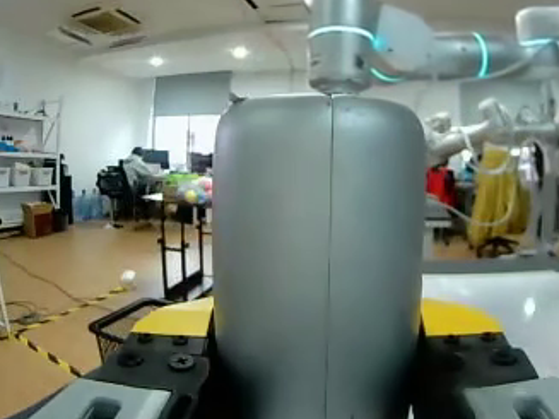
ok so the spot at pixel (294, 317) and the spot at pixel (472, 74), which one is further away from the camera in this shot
spot at pixel (472, 74)

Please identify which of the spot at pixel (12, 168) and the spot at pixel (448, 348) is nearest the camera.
spot at pixel (448, 348)

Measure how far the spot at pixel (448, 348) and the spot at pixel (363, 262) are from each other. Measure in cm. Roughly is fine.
3

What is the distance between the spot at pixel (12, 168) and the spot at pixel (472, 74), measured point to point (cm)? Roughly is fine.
469

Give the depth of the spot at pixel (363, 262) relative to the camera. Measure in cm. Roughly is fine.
7

